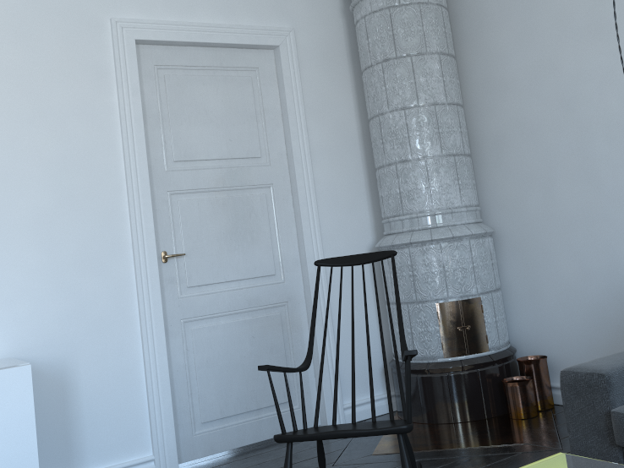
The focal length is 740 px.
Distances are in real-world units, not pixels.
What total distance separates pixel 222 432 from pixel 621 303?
2.26 metres

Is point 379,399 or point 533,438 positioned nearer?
point 533,438

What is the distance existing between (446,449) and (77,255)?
2096mm

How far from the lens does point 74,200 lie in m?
3.90

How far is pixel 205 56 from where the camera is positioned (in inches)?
174

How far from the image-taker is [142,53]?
421 centimetres

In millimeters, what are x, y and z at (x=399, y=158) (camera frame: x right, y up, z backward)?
(524, 452, -4423)

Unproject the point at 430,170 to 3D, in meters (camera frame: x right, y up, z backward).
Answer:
(0.70, 0.38, -4.37)

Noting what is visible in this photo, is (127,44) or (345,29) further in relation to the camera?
(345,29)

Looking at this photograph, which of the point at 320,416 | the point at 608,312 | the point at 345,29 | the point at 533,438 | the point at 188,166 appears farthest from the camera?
the point at 345,29

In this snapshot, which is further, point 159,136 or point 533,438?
point 159,136

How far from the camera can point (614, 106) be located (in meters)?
3.81

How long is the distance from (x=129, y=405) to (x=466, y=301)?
1.92 m

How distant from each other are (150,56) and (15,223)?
1.21 metres

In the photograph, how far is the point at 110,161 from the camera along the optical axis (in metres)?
4.02

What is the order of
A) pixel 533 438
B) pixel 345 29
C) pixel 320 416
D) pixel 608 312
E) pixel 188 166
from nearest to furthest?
1. pixel 533 438
2. pixel 608 312
3. pixel 188 166
4. pixel 320 416
5. pixel 345 29

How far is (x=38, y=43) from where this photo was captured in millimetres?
3870

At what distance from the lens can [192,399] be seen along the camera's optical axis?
4203 mm

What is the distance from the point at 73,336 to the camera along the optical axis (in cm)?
385

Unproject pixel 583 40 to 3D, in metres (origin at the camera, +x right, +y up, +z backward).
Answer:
(1.47, 1.04, -3.91)

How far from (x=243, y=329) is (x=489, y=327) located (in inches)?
56.0

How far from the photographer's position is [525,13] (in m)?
4.23

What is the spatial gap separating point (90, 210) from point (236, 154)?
3.09 ft
